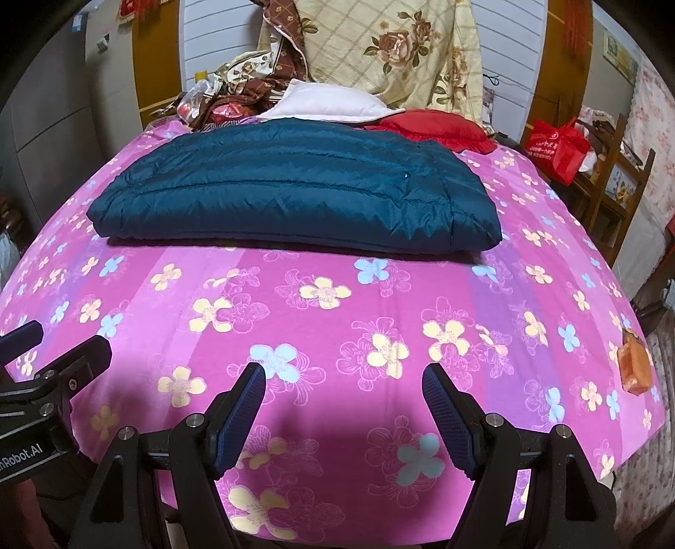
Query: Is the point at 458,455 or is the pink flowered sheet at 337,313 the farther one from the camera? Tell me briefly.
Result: I think the pink flowered sheet at 337,313.
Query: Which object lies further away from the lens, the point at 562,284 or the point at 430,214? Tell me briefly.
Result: The point at 562,284 sits farther back.
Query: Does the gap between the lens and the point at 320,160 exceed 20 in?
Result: no
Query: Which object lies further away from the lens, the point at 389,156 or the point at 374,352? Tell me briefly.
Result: My answer is the point at 389,156.
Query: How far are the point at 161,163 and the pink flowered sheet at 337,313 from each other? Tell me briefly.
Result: About 14.0 in.
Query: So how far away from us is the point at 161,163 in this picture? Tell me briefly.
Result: 11.4 in from the camera.
